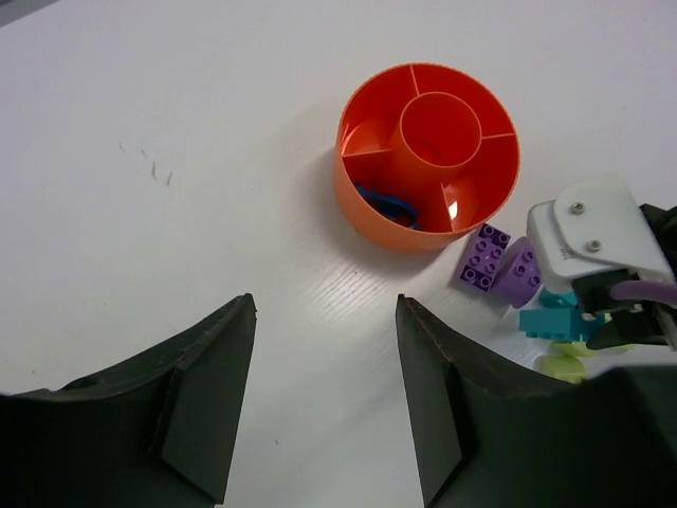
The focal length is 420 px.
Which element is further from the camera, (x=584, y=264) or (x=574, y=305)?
(x=574, y=305)

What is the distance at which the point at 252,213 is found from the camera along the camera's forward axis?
39.4 centimetres

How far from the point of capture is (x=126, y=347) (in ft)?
1.17

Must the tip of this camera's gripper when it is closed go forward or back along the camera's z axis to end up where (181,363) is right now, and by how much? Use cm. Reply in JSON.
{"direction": "back", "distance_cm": 6.3}

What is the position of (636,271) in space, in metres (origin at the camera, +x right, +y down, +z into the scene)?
(0.126, 0.007, 0.176)

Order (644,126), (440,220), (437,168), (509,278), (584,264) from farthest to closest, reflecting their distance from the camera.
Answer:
(644,126)
(509,278)
(440,220)
(437,168)
(584,264)

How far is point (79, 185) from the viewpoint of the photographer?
383 mm

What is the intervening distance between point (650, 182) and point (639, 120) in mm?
76

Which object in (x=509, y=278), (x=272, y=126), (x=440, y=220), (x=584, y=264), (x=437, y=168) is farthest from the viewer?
(x=272, y=126)

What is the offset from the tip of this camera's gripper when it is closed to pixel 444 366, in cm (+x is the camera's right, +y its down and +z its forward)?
(2.7, 0.4, -6.6)

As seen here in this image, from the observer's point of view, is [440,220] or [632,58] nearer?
[440,220]

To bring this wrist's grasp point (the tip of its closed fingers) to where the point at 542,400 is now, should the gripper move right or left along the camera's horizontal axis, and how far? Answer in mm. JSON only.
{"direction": "right", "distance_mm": 28}

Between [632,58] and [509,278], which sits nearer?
[509,278]

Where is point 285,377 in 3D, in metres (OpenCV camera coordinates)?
(-0.051, 0.108, 0.365)

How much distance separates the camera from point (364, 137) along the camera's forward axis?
400 mm

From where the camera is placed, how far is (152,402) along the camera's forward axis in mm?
71

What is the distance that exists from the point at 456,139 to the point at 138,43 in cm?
33.5

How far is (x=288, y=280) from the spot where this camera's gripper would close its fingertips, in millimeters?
239

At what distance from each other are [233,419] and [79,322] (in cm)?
30.5

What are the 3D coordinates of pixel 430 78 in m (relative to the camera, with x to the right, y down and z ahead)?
(0.075, -0.150, 0.352)

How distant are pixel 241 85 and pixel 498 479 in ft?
1.42

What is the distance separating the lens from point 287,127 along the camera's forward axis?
417 millimetres

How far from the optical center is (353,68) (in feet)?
1.44

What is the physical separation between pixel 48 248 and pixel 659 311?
45.3cm

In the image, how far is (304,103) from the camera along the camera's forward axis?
42.5 centimetres

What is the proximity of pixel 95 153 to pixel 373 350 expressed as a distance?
321 mm

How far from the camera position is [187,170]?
1.300 ft
